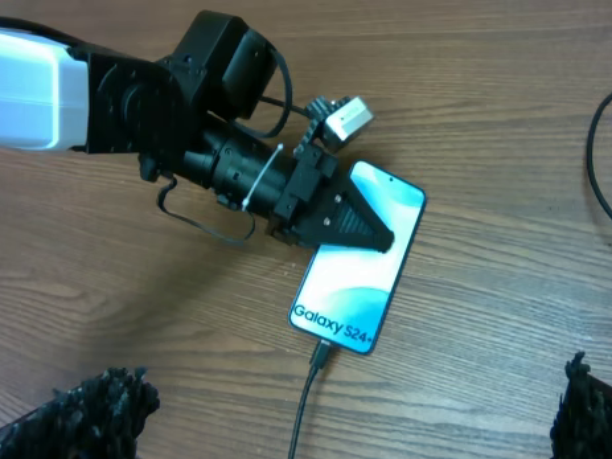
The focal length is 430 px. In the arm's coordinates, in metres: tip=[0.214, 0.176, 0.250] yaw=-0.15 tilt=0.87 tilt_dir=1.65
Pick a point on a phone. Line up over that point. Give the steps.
Phone: pixel (343, 298)
Going straight down, the gripper lands at: (446, 414)
Error right in the image ≈ -0.078 m
Error up in the image ≈ 0.091 m
Image right, in the arm's axes = (cos(yaw), sin(yaw)) = (cos(-0.15), sin(-0.15)) = (0.989, -0.149)
Image up, in the arm's axes = (-sin(yaw), cos(yaw)) = (0.149, 0.989)
Move = error right * image right + error up * image up = -0.078 * (0.989, -0.149) + 0.091 * (0.149, 0.989) = (-0.064, 0.102) m
Target = tip + move = (0.214, 0.176) + (-0.064, 0.102) = (0.150, 0.278) m
Distance to move = sqrt((-0.064)^2 + 0.102^2) = 0.120 m
Lined up already (within 0.02 m)? 0.120 >= 0.02, so no
